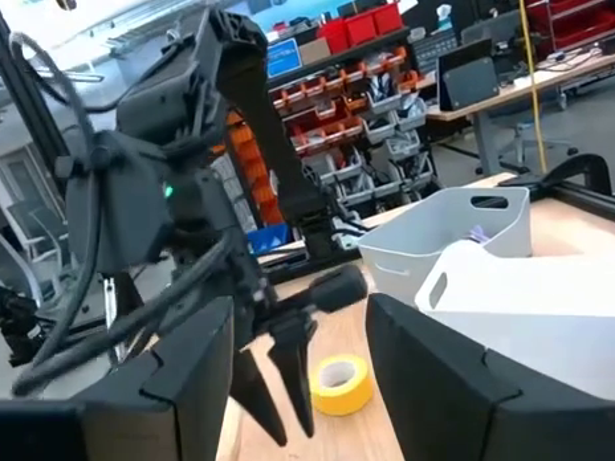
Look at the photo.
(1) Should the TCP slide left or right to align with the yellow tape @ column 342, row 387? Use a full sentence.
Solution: With respect to the fingers, the yellow tape @ column 342, row 387 is located on the right.
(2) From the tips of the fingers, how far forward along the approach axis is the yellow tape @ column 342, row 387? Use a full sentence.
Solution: The approach depth from the fingertips to the yellow tape @ column 342, row 387 is about 233 mm.
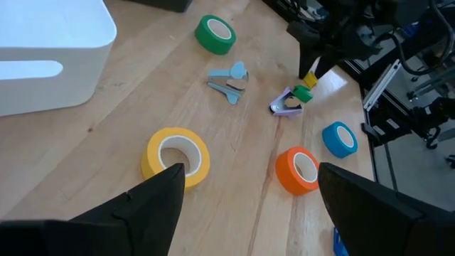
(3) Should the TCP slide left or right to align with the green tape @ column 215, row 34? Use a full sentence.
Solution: With respect to the fingers, the green tape @ column 215, row 34 is located on the left.
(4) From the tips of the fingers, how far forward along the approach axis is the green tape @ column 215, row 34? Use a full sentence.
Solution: The approach depth from the fingertips to the green tape @ column 215, row 34 is about 281 mm.
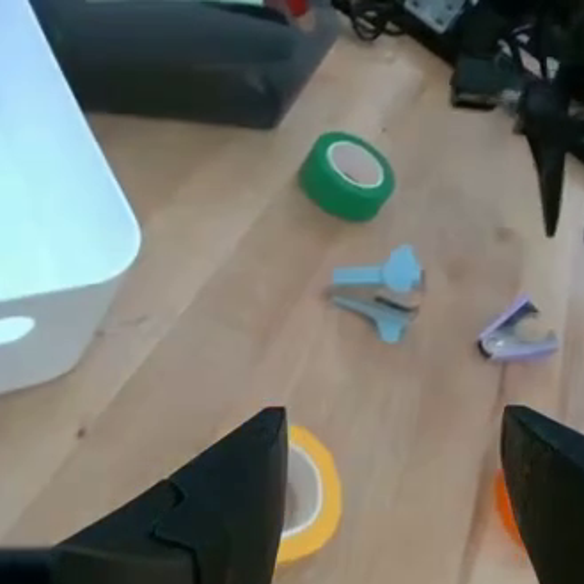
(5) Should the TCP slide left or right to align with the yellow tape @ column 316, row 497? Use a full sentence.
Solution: With respect to the fingers, the yellow tape @ column 316, row 497 is located on the left.
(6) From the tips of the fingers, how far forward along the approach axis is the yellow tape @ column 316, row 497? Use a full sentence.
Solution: The approach depth from the fingertips to the yellow tape @ column 316, row 497 is about 110 mm.
